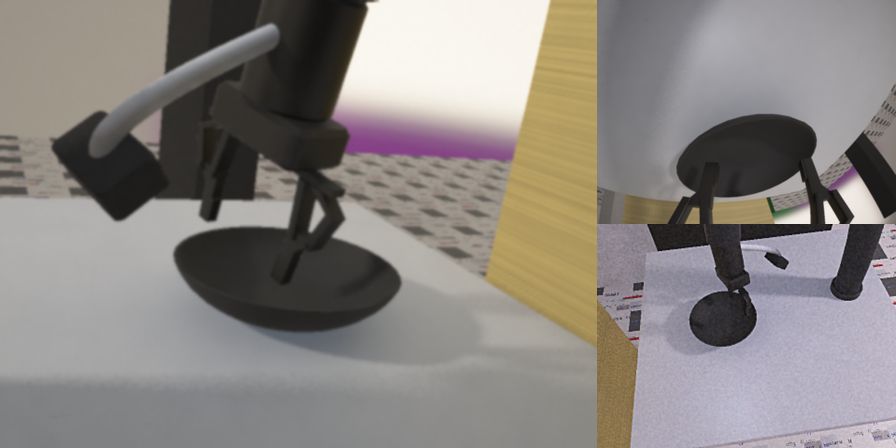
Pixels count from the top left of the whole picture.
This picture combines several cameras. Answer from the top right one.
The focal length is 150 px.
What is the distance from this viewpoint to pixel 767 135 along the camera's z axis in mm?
192

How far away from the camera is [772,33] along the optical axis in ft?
0.378

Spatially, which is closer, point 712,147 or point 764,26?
point 764,26

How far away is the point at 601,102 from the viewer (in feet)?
0.351

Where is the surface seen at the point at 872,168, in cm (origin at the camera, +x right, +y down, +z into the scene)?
(130.6, 57.7, 105.2)

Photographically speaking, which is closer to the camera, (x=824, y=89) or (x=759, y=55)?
(x=759, y=55)

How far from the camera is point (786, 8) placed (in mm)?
102

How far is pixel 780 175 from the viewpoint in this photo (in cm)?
23.0

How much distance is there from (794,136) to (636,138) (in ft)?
0.681

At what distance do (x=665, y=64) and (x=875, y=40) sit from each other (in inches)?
10.44

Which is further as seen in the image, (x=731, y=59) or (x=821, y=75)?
(x=821, y=75)

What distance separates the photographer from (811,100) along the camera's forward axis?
0.178 m

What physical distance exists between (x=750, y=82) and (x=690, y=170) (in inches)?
5.27

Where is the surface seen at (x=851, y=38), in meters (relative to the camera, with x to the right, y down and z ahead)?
(0.127, -0.089, 0.130)

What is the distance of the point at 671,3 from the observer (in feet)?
0.263

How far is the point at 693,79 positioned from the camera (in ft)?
0.413

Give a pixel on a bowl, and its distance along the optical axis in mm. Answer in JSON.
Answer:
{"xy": [748, 153], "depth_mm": 208}

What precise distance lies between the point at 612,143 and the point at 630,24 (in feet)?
0.527
